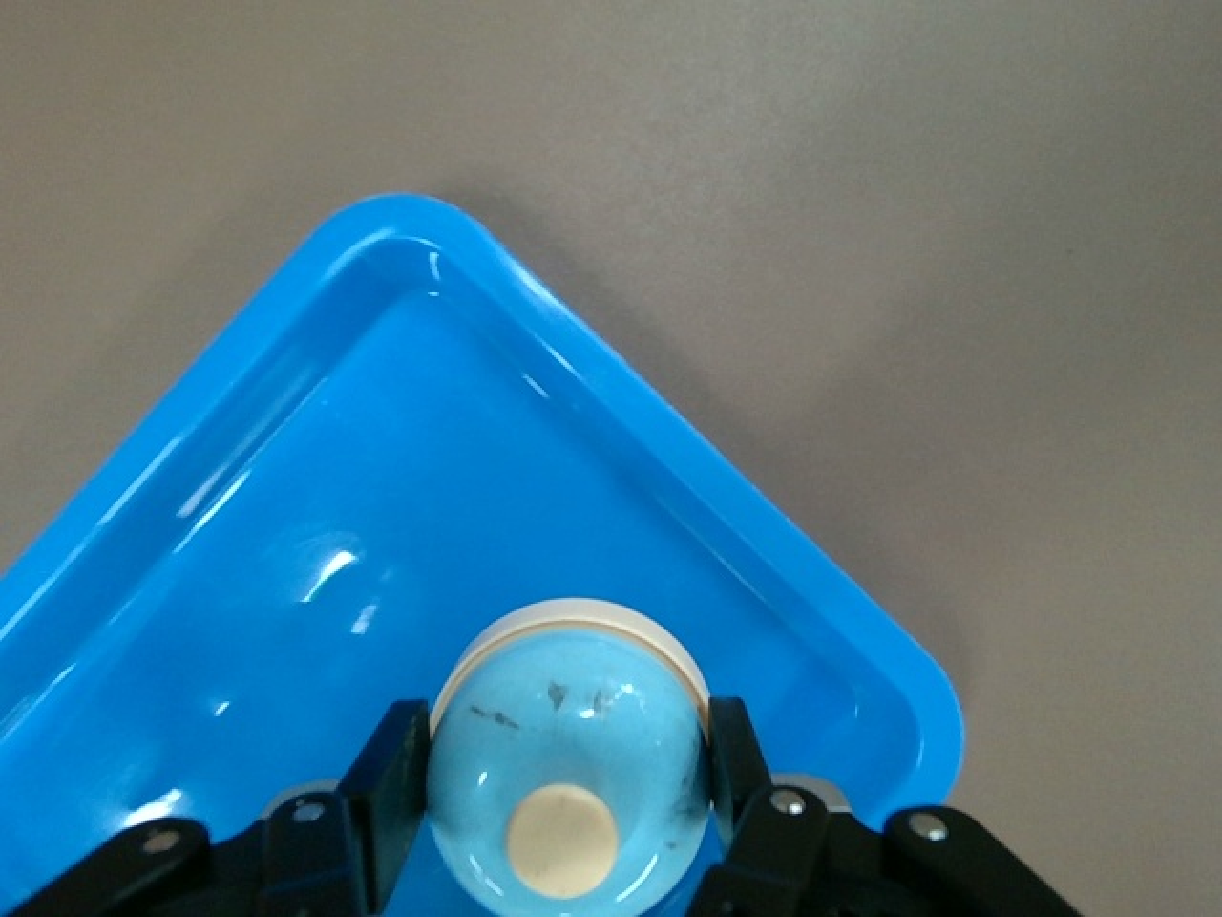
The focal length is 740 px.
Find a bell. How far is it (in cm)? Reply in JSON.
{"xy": [564, 765], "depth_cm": 13.0}
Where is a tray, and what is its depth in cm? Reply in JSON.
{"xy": [631, 461], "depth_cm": 24.6}
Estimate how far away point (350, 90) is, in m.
0.251
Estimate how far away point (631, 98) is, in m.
0.251
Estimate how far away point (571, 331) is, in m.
0.224
